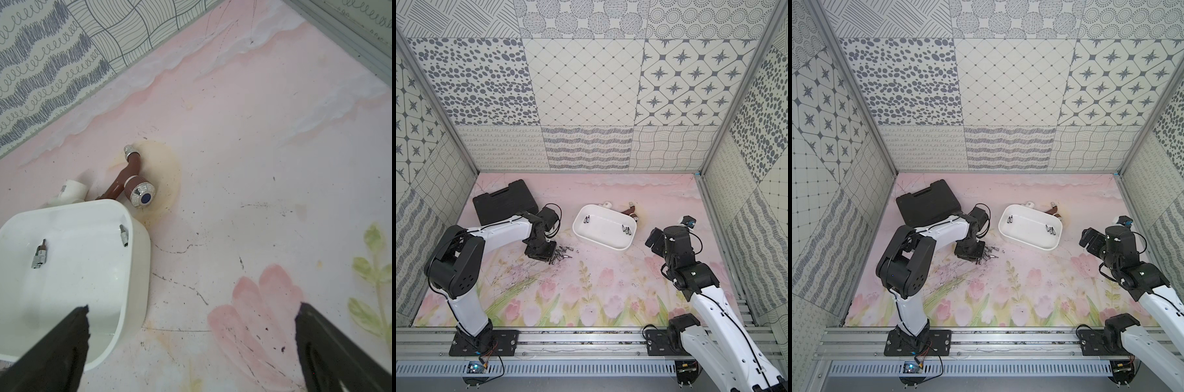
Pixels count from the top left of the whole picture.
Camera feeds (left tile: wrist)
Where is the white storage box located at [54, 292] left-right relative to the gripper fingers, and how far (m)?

left by 0.203

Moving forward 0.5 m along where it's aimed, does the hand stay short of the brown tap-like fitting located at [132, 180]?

No.

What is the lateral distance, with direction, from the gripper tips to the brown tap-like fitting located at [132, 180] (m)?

left by 0.082

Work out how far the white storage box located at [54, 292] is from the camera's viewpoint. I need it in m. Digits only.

0.327

